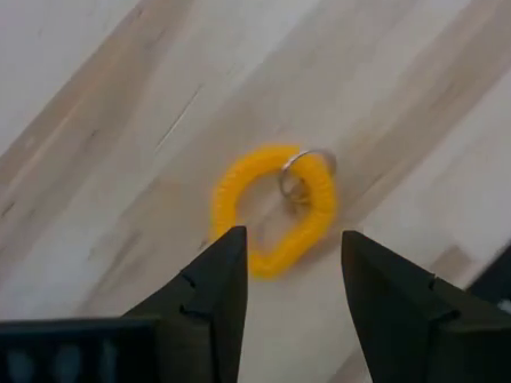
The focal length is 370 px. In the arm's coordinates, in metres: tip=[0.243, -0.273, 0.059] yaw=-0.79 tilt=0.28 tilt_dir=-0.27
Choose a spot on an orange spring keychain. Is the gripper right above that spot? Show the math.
Orange spring keychain: at (274, 210)
Where the gripper would land: (254, 192)
Offset right in the picture ≈ 0.009 m
Offset up in the picture ≈ -0.009 m
Picture right, in the arm's axes = (cos(yaw), sin(yaw)) = (cos(-0.79), sin(-0.79)) = (0.704, -0.710)
Picture up, in the arm's axes = (-sin(yaw), cos(yaw)) = (0.710, 0.704)
Move = offset right × picture right + offset up × picture up = 0.009 × (0.704, -0.710) + (-0.009) × (0.710, 0.704) = (0.000, -0.013) m
Target = tip + move = (0.243, -0.273) + (0.000, -0.013) = (0.243, -0.286) m
Length of the move = √(0.000² + (-0.013)²) = 0.013 m
Lined up (within 0.02 m)? 0.013 < 0.02, so yes
